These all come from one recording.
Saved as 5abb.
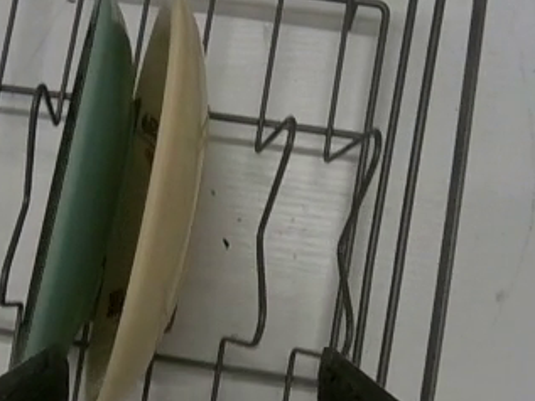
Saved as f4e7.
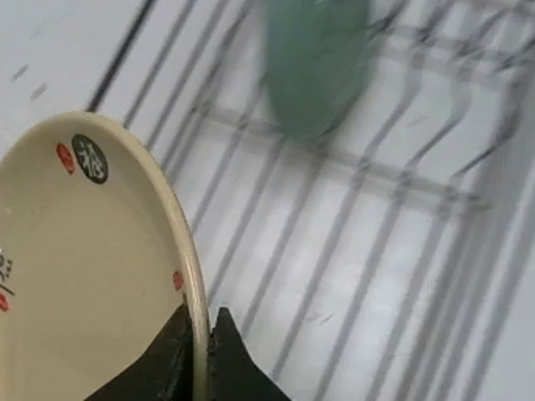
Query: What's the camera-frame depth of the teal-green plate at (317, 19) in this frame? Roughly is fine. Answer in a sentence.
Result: It's roughly 15 inches from the lens.
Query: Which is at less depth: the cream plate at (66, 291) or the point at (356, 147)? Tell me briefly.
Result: The cream plate at (66, 291).
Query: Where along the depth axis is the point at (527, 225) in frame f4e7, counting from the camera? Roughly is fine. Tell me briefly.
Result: Roughly 17 inches from the viewpoint.
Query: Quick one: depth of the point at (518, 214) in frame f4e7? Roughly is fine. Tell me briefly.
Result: Roughly 17 inches from the viewpoint.
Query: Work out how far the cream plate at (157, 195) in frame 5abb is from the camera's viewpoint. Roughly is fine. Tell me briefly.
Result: 7 inches or so.
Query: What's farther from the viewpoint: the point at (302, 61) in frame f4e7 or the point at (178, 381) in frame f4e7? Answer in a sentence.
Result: It would be the point at (302, 61) in frame f4e7.
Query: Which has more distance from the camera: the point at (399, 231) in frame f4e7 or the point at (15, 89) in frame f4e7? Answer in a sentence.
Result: It's the point at (15, 89) in frame f4e7.
